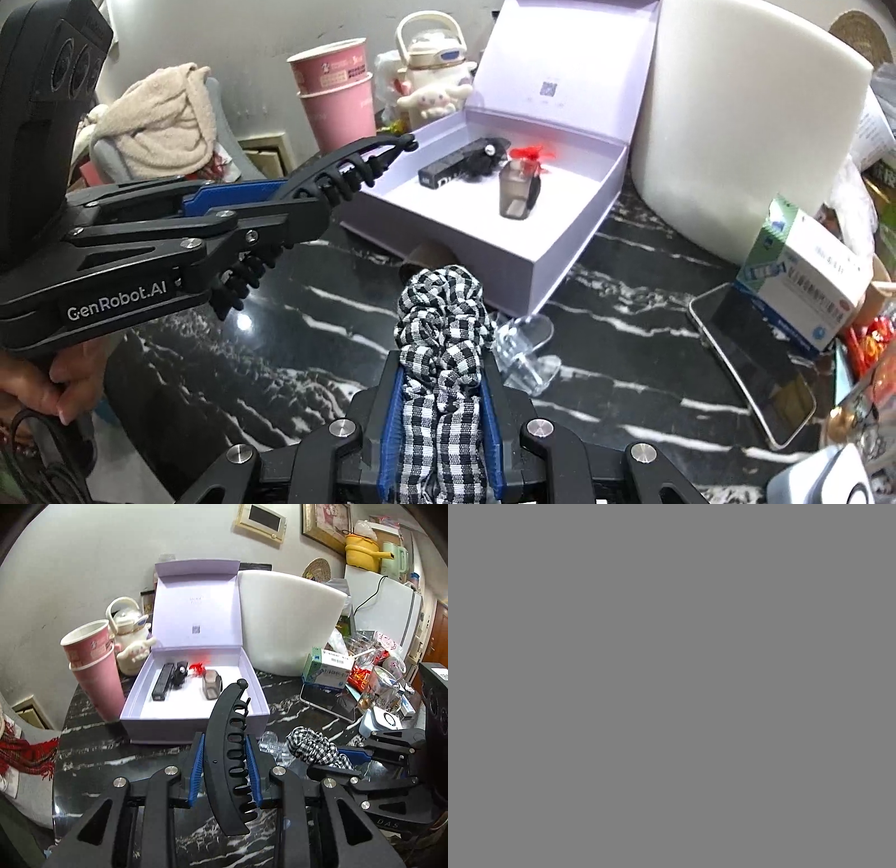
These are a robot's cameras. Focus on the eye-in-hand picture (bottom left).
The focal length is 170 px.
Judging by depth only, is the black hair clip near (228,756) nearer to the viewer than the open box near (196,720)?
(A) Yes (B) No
A

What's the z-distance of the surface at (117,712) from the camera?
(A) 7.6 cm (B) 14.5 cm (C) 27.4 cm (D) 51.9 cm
C

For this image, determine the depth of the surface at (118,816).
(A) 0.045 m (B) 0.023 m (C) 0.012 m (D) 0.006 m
A

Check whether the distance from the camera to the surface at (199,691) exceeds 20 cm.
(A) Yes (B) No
A

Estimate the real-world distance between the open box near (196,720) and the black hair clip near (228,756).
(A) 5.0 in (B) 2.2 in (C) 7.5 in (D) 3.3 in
A

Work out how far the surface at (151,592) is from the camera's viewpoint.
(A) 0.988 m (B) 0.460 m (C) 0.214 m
B

